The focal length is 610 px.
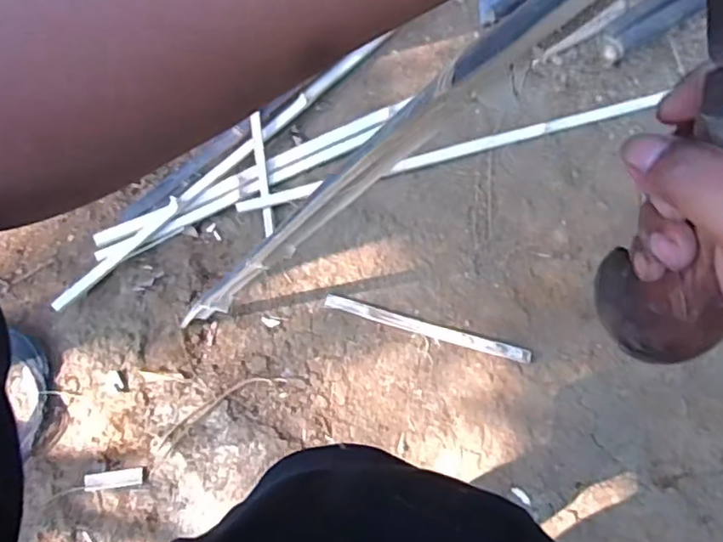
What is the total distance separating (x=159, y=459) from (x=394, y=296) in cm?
65.6

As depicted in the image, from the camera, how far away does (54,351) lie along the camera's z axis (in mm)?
1456

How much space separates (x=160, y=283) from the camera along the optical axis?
1497mm

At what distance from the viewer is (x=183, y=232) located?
1.517 meters

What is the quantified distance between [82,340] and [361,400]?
0.691 meters

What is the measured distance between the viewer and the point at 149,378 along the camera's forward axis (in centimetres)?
142.4

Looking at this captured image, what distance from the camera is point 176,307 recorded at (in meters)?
1.488

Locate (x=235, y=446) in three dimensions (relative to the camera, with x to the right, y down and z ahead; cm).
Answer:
(-28.5, 39.7, 136.8)

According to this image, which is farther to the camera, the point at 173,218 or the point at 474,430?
the point at 173,218

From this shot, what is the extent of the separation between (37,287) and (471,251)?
1072 millimetres

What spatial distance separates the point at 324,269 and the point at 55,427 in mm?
717

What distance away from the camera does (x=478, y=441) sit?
1.360m

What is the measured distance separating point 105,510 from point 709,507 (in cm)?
132.8

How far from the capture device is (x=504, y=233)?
1.501 metres

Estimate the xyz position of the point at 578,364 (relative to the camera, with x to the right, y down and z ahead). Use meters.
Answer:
(0.507, 0.217, 1.413)

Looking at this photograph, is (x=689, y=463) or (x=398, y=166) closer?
(x=689, y=463)

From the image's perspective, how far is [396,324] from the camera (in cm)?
143.8

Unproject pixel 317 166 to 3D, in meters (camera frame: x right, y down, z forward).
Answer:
(-0.115, -0.275, 1.597)

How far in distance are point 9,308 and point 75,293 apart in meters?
0.162

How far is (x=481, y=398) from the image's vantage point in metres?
1.389
